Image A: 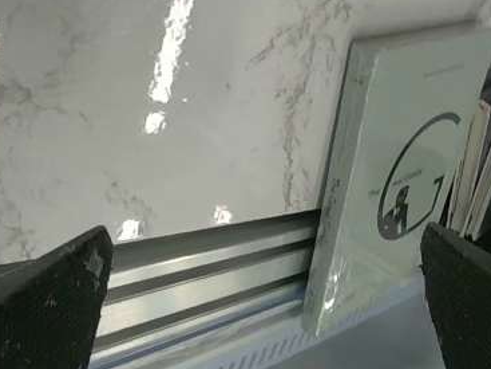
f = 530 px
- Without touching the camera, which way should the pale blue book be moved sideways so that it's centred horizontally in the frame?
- left
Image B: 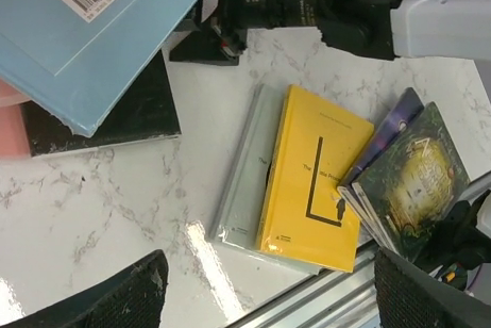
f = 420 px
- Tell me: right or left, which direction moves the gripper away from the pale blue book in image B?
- right
